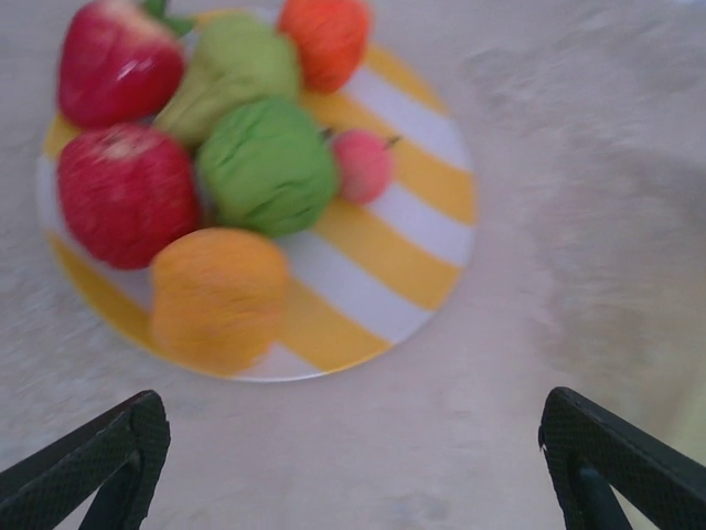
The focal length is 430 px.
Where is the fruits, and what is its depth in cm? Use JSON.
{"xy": [266, 166], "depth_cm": 19.4}
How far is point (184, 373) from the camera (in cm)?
21.9
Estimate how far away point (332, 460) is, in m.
0.22
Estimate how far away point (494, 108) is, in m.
0.33
